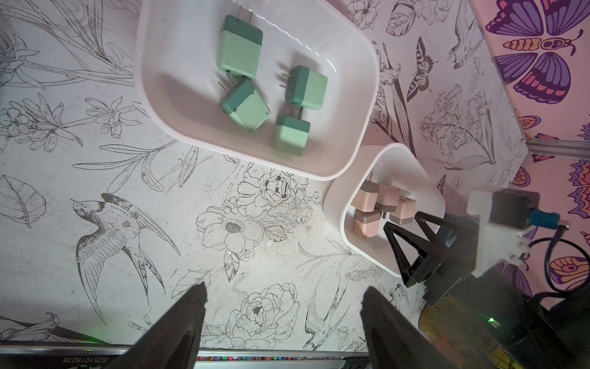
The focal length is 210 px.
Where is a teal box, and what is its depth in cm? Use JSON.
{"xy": [240, 42], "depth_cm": 21.6}
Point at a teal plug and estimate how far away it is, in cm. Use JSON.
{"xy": [242, 104], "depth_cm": 23.3}
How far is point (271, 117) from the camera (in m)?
0.276
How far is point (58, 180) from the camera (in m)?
0.205
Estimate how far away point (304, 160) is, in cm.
29.6
